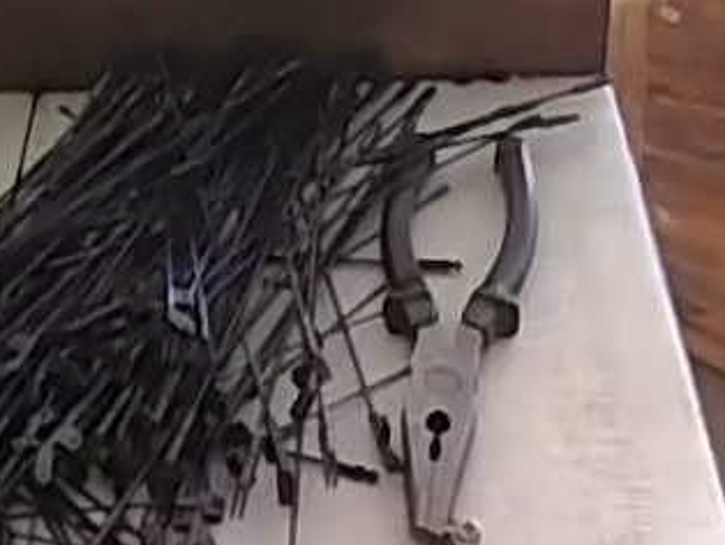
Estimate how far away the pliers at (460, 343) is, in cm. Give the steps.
Edge pixels: (428, 157), (428, 543)
Physical size across the line of sight ≈ 13.1 cm
Size in the image = 543 - 157 = 386 px
Focal length ≈ 1320 px
Distance = focal length · physical size / size in the image = 1320 · 13.1 / 386 = 44.8 cm
